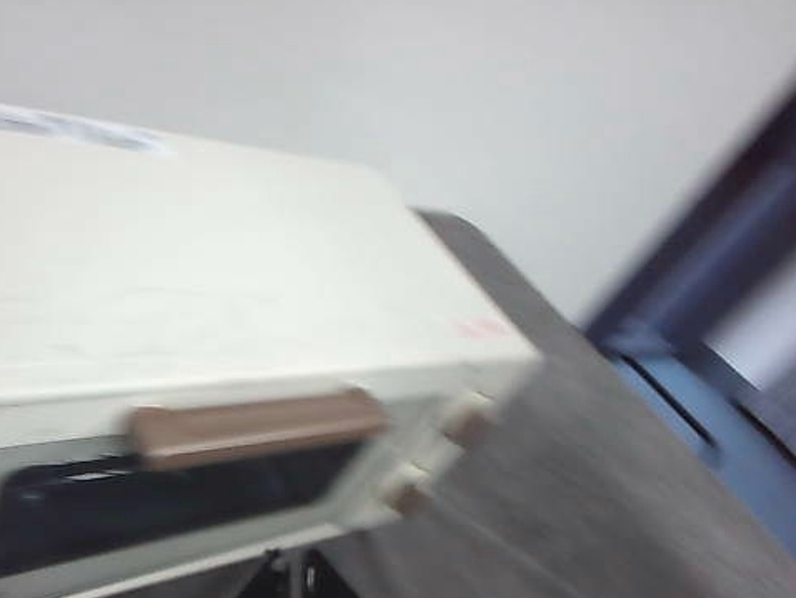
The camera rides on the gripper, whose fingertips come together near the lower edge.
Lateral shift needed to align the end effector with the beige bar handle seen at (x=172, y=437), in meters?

left by 0.051 m

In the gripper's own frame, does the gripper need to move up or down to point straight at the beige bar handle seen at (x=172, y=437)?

down

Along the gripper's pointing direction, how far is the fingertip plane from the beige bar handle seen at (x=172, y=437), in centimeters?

16.9 cm

